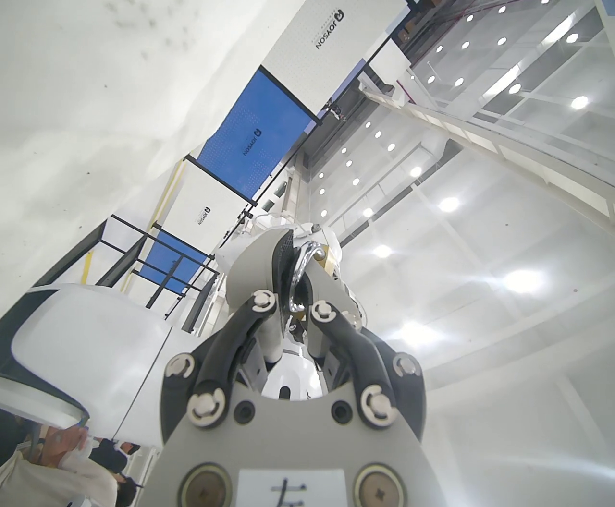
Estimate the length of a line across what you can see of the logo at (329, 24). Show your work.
True size ~ 38.8 cm
Edge pixels: (314, 44), (341, 10)
Size in the image = sqrt((341 - 314)**2 + (44 - 10)**2) = 43 px
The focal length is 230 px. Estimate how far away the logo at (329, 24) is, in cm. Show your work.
Depth = focal length * true size / size in the image = 230 * 38.8 / 43 = 207.5 cm
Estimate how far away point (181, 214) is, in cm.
405.7
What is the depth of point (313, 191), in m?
12.77
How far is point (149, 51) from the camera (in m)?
0.14
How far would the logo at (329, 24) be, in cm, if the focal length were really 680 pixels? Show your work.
Depth = focal length * true size / size in the image = 680 * 38.8 / 43 = 613.6 cm
